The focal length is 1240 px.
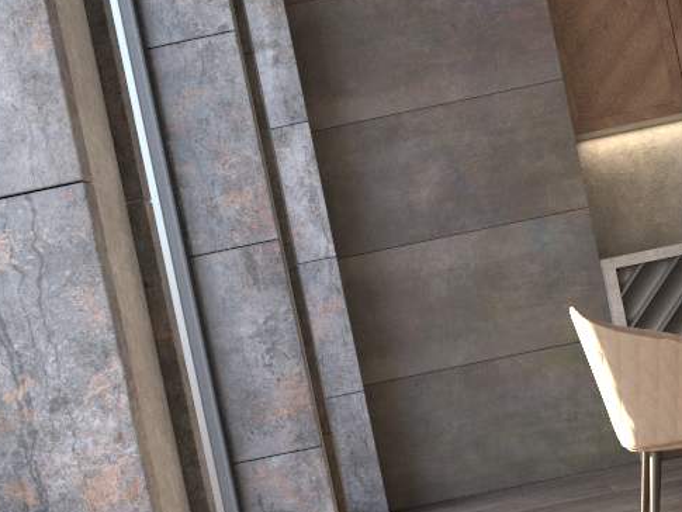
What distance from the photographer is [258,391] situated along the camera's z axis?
3537 millimetres

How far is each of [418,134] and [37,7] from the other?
4.19 m

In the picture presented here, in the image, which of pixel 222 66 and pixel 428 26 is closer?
pixel 222 66

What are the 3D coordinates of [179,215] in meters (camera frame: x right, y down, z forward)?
(-0.45, -0.11, 3.54)

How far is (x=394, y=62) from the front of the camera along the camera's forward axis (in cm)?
578

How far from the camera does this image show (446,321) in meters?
5.73

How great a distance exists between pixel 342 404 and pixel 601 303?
1294mm

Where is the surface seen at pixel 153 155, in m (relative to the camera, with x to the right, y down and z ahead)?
(-0.52, -0.28, 3.52)

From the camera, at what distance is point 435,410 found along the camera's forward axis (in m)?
5.72

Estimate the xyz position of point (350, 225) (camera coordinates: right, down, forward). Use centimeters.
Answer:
(5, -14, 578)

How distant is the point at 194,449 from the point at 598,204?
452 centimetres

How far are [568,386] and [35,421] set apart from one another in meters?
4.31

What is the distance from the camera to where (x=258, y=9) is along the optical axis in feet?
18.1

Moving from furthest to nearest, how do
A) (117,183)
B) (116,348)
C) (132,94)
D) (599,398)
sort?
(599,398), (132,94), (117,183), (116,348)

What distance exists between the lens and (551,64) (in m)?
5.72

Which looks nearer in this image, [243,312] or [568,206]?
[243,312]

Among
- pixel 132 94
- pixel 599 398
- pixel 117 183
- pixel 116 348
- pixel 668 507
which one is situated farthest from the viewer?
pixel 599 398

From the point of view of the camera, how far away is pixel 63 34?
1.82m

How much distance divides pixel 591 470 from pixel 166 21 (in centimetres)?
312

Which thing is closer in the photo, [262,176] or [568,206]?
[262,176]

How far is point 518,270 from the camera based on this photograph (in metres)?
5.71

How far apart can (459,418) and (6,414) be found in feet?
13.9

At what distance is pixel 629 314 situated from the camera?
5.59 metres
